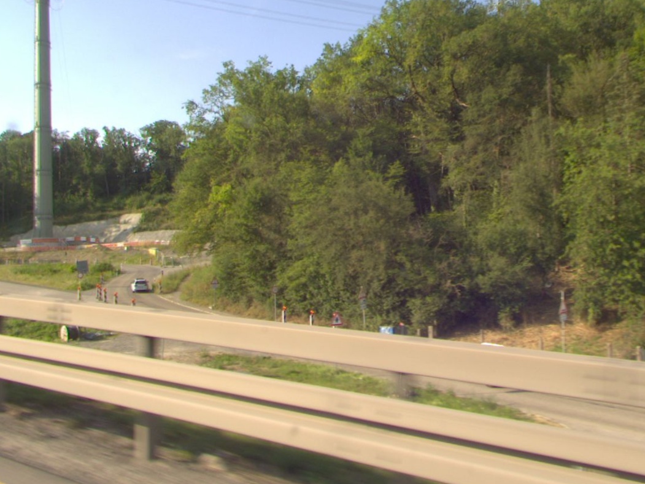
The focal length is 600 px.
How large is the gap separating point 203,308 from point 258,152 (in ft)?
54.1

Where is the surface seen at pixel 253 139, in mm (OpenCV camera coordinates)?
(-6521, -9488, 58536)

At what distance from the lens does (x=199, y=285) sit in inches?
2557

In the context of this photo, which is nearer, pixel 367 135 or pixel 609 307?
pixel 609 307

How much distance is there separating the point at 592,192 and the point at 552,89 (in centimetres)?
1092

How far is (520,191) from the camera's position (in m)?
35.4

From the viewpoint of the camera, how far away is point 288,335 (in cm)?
4291

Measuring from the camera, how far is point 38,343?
108 feet

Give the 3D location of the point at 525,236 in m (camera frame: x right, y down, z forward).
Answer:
(12.34, -0.30, 35.78)

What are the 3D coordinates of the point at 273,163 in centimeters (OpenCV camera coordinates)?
(-441, -689, 5525)

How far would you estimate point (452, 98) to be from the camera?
52.0 metres

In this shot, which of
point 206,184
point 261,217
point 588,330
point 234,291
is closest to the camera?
point 588,330

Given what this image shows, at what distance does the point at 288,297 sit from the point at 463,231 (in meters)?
14.5

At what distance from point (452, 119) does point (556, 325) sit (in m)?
24.3

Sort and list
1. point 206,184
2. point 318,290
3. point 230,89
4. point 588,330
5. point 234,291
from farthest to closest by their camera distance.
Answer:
point 206,184, point 230,89, point 234,291, point 318,290, point 588,330

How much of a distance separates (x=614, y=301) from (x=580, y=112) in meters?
13.3

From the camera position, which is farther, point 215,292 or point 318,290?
point 215,292

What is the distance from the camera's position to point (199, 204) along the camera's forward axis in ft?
232

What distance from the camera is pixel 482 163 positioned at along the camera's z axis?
4731 cm

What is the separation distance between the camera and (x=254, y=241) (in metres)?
52.8

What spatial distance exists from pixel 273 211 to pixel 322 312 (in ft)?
31.4

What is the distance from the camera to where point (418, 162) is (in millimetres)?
61480
